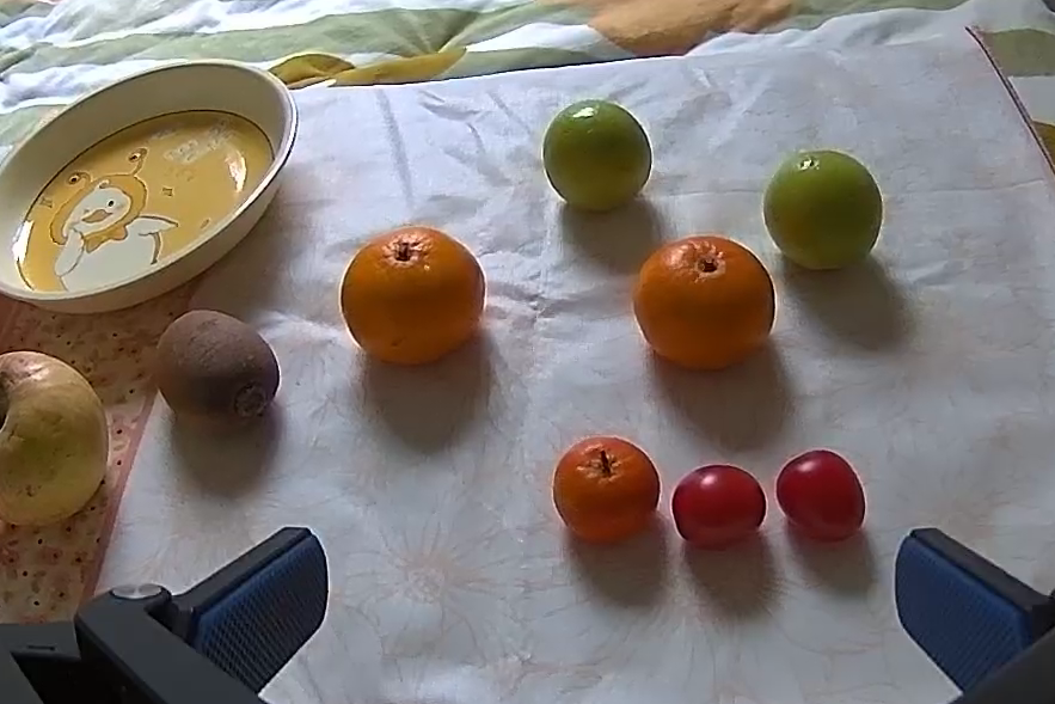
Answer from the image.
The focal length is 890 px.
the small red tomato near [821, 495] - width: 1 inch
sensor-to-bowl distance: 19 inches
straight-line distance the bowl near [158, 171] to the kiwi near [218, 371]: 8 inches
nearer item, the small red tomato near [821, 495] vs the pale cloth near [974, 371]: the small red tomato
